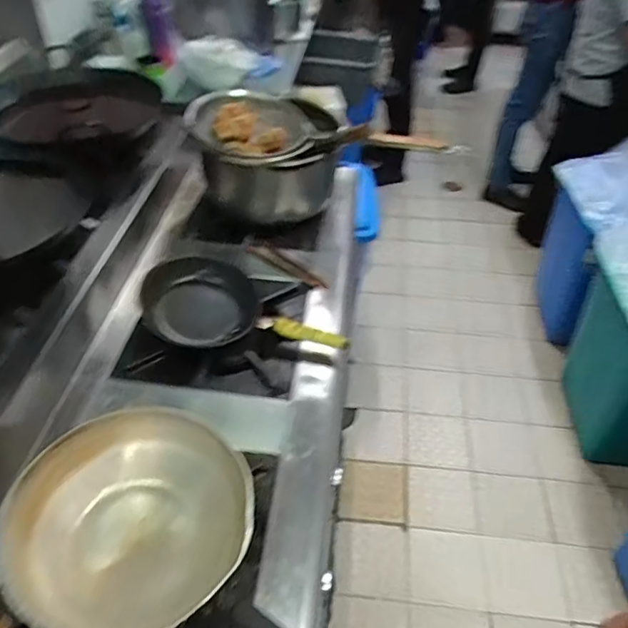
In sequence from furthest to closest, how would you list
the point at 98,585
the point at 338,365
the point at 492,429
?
the point at 492,429, the point at 338,365, the point at 98,585

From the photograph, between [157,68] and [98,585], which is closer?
[98,585]

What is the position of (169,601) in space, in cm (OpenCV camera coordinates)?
(-16.0, 31.8, 60.6)

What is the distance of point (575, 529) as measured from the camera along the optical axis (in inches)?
61.56

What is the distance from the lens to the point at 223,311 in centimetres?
100.9

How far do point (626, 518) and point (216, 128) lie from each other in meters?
1.533

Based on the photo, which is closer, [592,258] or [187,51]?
[187,51]

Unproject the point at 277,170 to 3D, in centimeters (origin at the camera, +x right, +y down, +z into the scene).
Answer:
(-7.7, -30.0, 114.8)

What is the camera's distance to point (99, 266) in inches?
39.94

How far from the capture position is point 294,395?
0.898 metres

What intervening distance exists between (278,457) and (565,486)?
1233mm

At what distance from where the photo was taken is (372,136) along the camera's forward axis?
44.99 inches

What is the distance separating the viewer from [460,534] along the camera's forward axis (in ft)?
5.128

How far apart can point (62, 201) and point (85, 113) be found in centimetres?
34.6

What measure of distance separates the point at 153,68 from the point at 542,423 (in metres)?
1.707

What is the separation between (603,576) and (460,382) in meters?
0.732

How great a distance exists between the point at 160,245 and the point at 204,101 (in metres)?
0.349

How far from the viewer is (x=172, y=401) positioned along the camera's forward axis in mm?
908

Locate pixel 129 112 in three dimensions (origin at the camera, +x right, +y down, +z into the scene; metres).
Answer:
(-0.452, -0.494, 1.339)

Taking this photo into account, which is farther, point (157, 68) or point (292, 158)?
point (157, 68)

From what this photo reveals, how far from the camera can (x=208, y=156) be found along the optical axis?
3.815 ft

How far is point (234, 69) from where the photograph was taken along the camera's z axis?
5.677 ft

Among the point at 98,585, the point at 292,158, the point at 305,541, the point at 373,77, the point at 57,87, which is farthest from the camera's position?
the point at 373,77
